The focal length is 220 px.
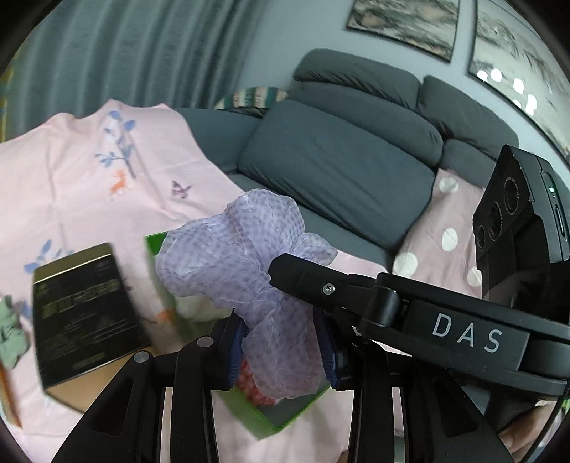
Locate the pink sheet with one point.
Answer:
[88,171]

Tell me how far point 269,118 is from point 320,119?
192 millimetres

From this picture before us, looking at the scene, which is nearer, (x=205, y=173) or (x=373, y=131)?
(x=205, y=173)

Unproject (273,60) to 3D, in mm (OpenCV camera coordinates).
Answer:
(-52, -1071, 956)

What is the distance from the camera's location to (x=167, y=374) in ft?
0.205

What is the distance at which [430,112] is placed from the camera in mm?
608

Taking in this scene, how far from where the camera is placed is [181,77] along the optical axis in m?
0.795

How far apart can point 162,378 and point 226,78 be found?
1432 mm

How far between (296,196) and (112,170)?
54.5 cm

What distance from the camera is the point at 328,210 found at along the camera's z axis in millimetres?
652

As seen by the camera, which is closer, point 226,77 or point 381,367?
point 381,367

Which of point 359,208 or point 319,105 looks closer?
point 359,208

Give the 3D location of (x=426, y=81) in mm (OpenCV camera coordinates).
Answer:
(637, -716, 610)

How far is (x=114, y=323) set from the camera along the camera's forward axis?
0.428 ft

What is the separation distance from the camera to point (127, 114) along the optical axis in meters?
0.416

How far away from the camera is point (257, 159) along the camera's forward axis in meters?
0.729

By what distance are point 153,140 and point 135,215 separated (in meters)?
0.234

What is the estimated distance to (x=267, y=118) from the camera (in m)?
0.743
